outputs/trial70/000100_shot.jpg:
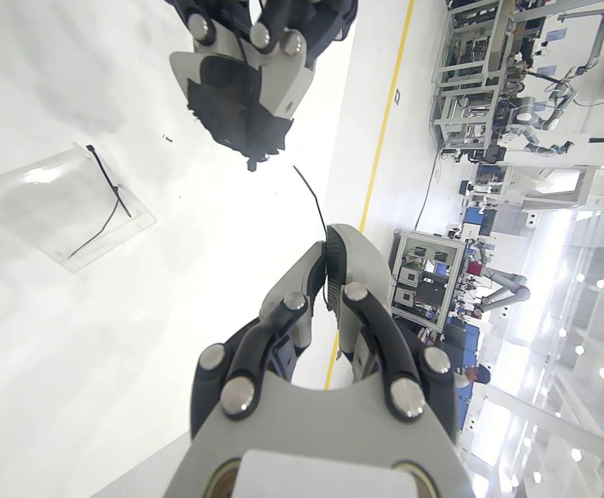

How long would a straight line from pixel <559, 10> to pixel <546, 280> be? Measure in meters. 4.685 m.
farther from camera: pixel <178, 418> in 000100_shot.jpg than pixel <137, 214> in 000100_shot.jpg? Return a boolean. True
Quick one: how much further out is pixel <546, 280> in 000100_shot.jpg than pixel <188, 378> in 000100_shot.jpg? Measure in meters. 3.863 m.
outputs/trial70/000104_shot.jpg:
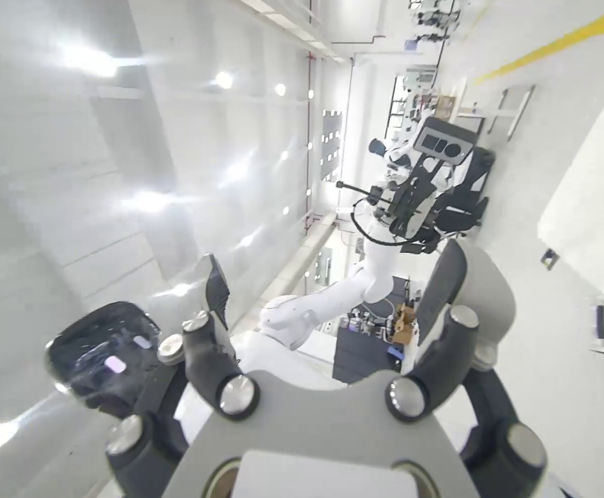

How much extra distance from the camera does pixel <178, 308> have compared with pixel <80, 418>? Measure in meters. 1.573 m.
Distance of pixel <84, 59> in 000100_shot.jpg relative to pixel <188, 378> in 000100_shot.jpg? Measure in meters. 0.470 m.
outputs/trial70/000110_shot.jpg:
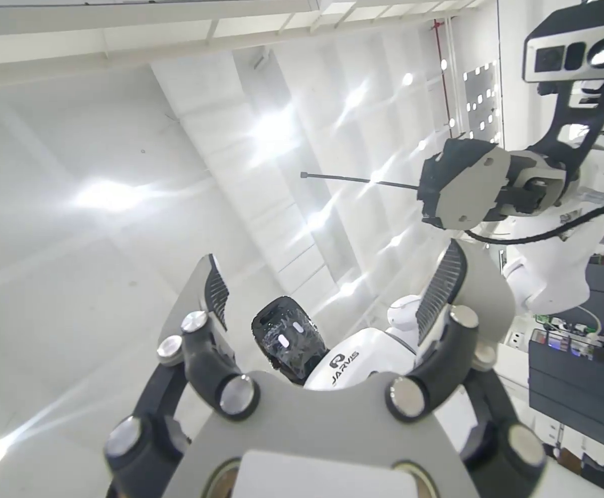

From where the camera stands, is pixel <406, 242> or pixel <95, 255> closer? Pixel <95, 255>.
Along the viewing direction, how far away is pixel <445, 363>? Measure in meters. 0.062 m.
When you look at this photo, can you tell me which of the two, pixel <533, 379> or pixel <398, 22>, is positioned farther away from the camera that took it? Pixel <398, 22>.
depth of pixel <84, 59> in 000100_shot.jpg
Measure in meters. 0.248 m.
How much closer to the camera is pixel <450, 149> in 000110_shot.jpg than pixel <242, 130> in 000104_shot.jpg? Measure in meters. 6.339 m.
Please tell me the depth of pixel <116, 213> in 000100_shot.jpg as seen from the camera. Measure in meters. 0.302 m.
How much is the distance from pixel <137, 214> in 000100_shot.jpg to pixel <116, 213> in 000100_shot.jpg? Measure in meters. 0.021 m.
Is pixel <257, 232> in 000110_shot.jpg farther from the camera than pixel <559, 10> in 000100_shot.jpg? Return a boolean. True
